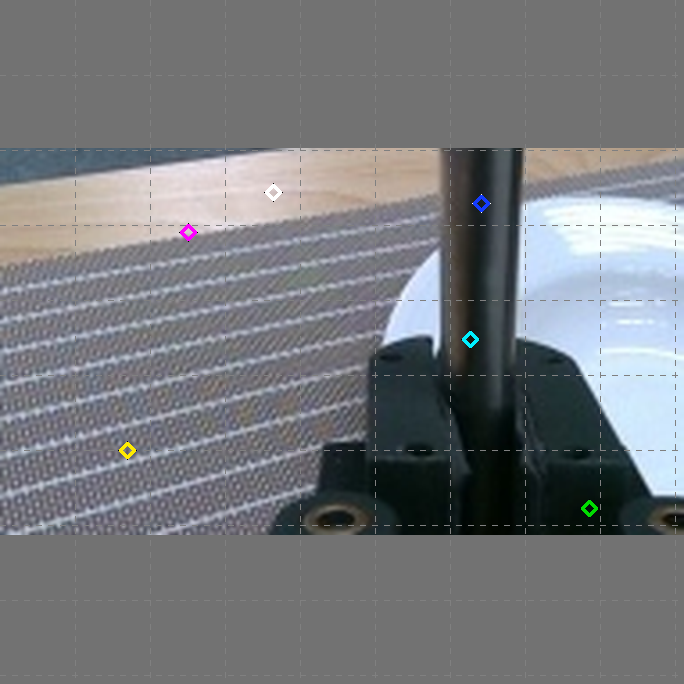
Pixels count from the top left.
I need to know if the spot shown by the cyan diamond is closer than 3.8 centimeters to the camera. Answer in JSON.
{"estimate": false}
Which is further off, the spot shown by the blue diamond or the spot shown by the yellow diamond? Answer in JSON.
{"estimate": "spot shown by the yellow diamond"}
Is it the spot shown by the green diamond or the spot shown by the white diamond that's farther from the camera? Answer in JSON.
{"estimate": "spot shown by the white diamond"}
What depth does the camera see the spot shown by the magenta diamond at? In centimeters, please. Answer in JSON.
{"estimate_cm": 29.8}
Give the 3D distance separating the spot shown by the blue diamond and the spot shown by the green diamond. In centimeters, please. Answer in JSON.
{"estimate_cm": 3.4}
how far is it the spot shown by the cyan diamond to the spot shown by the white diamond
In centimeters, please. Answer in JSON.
{"estimate_cm": 24.2}
